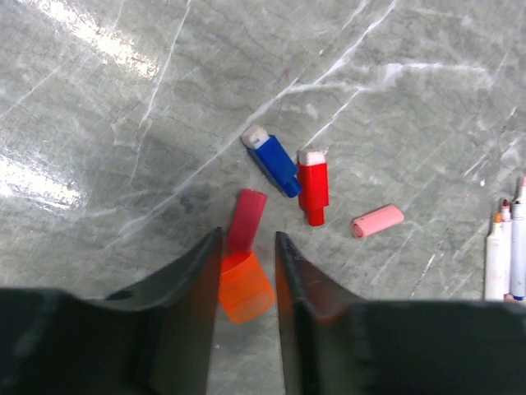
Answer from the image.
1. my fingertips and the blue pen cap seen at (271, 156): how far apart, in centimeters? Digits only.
3.9
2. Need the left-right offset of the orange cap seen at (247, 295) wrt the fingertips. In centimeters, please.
left: 0.1
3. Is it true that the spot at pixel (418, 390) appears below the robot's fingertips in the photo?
yes
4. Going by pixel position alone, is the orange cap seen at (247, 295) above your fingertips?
no
